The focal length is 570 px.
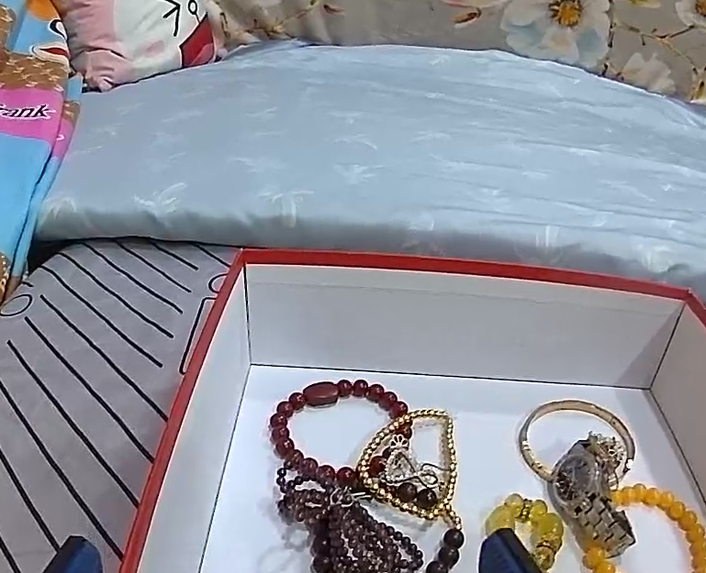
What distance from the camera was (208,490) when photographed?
19.2cm

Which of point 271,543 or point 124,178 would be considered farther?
point 124,178

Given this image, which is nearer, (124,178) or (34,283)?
(34,283)

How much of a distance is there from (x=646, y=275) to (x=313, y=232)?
0.235m

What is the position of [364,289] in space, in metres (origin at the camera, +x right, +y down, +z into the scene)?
(0.005, 0.001, 0.259)

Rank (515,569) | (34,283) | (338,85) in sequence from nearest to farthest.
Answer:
(515,569) → (34,283) → (338,85)

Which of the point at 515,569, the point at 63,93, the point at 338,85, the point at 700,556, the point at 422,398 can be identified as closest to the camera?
the point at 515,569

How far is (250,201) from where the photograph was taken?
1.253 feet

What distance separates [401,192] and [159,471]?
0.310 metres

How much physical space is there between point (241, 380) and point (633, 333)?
0.657ft

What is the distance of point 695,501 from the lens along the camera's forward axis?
0.216 m

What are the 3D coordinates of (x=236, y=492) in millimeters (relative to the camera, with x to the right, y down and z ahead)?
(-45, 81, 208)

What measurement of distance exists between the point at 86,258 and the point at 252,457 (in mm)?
228

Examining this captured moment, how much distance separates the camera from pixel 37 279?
0.349m

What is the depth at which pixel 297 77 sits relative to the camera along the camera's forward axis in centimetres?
81.9

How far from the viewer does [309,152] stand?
481mm

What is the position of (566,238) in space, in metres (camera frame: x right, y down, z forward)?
(0.147, -0.036, 0.369)

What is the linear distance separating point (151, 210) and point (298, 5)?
2.712 ft

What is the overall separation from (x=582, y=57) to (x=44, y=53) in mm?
969

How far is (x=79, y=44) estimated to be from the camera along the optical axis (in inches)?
29.07

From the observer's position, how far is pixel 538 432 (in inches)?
9.84

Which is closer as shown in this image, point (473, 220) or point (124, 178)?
point (473, 220)

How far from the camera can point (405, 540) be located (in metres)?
0.190
